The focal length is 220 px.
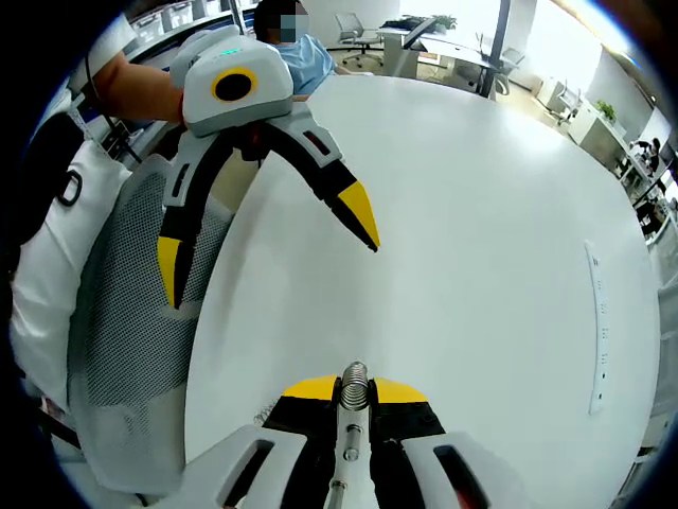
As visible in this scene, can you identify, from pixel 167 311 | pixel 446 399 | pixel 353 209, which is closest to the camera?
pixel 353 209

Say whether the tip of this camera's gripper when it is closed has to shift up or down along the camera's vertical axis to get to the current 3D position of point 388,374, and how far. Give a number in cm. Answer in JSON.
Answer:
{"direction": "down", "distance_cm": 3.6}

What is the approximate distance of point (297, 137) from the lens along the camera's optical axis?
0.13 metres

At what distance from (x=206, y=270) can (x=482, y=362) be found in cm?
34.6

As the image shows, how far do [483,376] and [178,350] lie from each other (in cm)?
36.2

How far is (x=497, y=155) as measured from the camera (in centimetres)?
29.7

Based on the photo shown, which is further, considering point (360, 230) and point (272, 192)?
point (272, 192)

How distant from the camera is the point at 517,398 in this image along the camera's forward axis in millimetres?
169

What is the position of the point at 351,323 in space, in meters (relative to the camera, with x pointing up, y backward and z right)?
(-0.051, -0.215, 0.003)

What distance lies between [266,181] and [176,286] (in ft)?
0.73

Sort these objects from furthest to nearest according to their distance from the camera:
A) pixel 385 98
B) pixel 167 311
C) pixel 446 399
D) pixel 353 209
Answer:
pixel 385 98 > pixel 167 311 > pixel 446 399 > pixel 353 209

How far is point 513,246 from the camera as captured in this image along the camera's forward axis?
23.4 centimetres

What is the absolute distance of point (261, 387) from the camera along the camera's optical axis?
0.20 meters

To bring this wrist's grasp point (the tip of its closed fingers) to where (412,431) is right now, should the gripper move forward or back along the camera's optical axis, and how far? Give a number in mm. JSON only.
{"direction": "back", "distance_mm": 67}

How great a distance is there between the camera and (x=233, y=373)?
20.0 cm

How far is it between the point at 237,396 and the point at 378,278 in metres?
0.20

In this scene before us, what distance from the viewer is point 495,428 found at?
0.525 ft

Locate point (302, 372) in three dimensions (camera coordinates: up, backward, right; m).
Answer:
(-0.098, -0.199, -0.044)

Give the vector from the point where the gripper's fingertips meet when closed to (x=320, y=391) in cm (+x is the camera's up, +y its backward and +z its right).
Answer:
(1.1, 4.1, -1.6)

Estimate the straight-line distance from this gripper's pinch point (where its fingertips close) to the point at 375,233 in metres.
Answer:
0.09

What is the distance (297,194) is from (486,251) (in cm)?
24.9

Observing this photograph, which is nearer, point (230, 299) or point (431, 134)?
point (230, 299)

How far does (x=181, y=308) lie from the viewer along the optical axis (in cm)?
22.6

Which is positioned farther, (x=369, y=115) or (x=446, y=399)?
(x=369, y=115)

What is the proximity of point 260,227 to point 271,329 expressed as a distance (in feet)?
0.42

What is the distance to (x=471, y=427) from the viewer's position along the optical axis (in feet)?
0.54

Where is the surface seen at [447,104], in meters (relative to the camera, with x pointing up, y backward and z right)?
(0.372, -0.362, 0.221)
